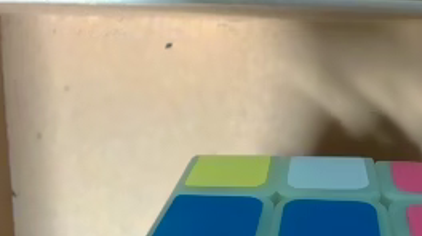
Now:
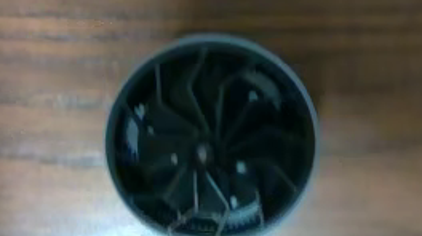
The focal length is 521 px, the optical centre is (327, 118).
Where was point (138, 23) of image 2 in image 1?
out of view
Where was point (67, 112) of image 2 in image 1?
out of view
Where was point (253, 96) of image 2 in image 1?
out of view
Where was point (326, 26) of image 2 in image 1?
out of view
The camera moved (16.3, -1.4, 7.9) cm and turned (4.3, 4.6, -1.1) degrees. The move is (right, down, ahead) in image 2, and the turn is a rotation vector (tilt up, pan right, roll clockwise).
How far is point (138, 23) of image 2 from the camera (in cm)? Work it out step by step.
Match in image 1: out of view, so can't triangulate
Estimated depth ≈ 14.3 cm
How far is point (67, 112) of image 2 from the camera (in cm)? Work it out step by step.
Match in image 1: out of view, so can't triangulate
Estimated depth ≈ 14.4 cm
